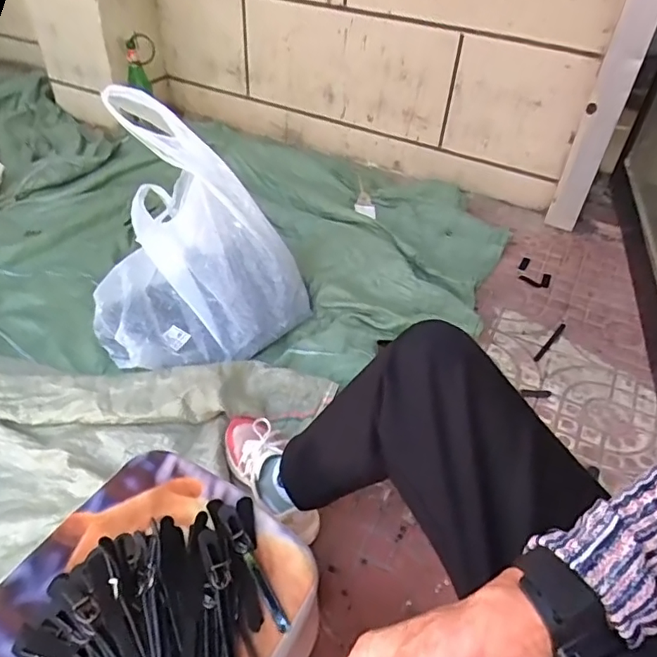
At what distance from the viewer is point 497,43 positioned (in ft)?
4.557

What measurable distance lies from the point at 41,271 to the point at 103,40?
815mm

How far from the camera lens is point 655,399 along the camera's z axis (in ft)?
3.464

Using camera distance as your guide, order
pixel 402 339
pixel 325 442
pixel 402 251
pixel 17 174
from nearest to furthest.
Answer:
pixel 402 339 < pixel 325 442 < pixel 402 251 < pixel 17 174

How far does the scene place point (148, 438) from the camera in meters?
0.921

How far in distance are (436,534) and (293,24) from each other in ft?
4.788

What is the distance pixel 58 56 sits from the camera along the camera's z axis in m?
1.764

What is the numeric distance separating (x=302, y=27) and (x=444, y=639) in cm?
156.1

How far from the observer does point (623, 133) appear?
7.554ft

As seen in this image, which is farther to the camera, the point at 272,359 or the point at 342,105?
the point at 342,105

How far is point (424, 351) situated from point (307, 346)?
0.572 meters

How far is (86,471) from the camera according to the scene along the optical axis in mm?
881

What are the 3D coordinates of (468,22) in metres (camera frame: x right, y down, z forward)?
(0.389, -0.853, 1.493)

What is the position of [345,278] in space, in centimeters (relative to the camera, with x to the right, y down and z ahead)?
(3.8, -11.2, 119.7)

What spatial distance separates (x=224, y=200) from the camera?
3.354 feet

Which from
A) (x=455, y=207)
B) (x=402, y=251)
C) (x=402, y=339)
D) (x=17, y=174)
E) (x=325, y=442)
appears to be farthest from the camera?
(x=17, y=174)

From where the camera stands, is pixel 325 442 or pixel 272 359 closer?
pixel 325 442

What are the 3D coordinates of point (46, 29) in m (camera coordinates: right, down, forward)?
(-0.904, -0.961, 1.720)

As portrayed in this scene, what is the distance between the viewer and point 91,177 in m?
1.598

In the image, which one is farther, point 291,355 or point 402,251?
point 402,251

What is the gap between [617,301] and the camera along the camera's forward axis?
1295 millimetres

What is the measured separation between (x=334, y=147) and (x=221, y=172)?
915mm

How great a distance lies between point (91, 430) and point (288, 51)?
4.037 feet
